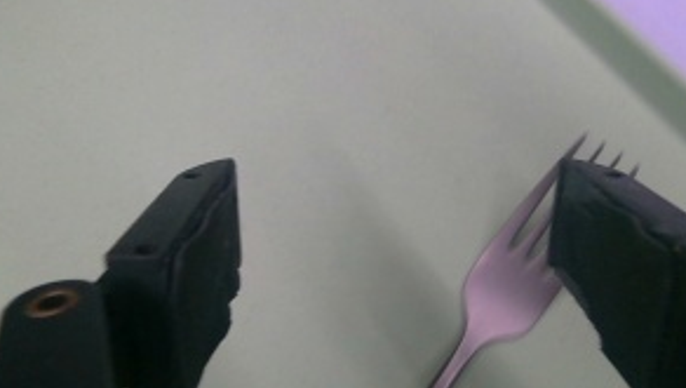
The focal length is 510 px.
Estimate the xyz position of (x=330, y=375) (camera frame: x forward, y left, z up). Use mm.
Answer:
(158, 4, -55)

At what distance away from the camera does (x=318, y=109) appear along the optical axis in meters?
0.18

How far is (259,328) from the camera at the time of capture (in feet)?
0.54

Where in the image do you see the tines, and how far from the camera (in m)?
(508, 243), 0.162 m

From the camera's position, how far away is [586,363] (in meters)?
0.15

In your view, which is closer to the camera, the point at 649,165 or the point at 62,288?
the point at 62,288

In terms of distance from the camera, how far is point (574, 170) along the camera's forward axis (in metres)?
0.09

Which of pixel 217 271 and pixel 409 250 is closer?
pixel 217 271

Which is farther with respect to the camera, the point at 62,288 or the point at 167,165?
the point at 167,165

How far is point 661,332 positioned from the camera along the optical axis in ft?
0.24

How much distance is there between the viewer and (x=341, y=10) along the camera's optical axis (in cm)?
19.5

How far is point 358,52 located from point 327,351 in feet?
0.35

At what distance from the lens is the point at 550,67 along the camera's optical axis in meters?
0.18

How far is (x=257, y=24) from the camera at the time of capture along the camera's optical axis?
19.9 cm

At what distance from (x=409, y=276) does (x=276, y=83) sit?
8.6 centimetres

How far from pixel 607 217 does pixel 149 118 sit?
0.535ft

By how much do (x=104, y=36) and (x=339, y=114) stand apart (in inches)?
4.19

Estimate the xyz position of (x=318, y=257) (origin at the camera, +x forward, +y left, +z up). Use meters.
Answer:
(0.169, 0.008, -0.021)
